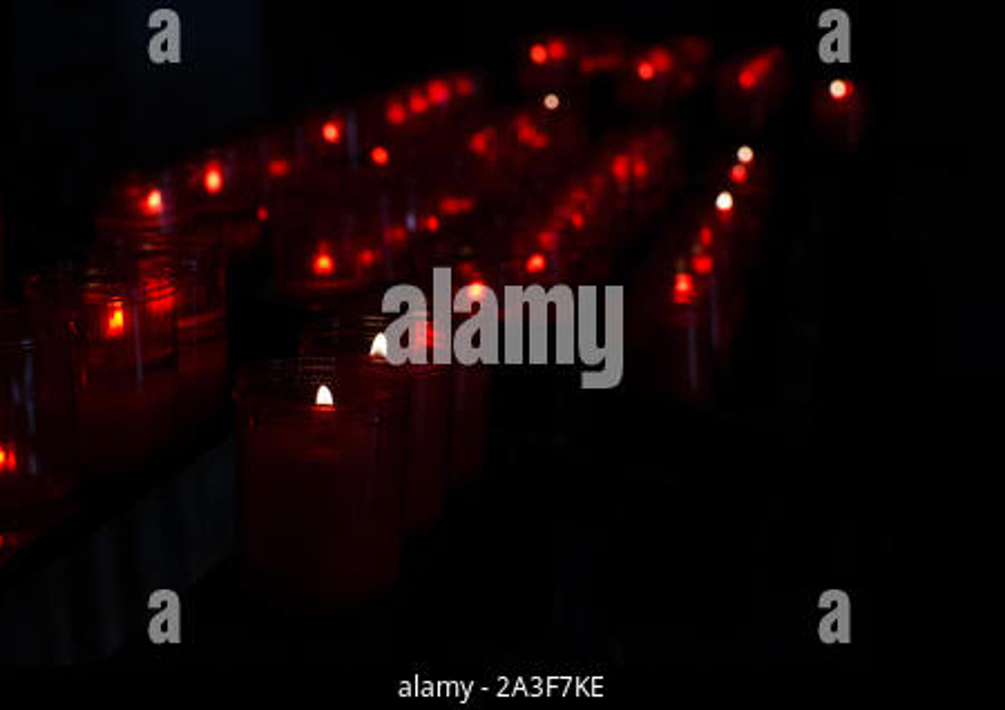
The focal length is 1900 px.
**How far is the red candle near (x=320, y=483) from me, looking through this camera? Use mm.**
approximately 748 millimeters

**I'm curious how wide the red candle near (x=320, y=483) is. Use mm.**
approximately 63 millimeters

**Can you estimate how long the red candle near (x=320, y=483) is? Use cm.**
approximately 10.0 centimeters

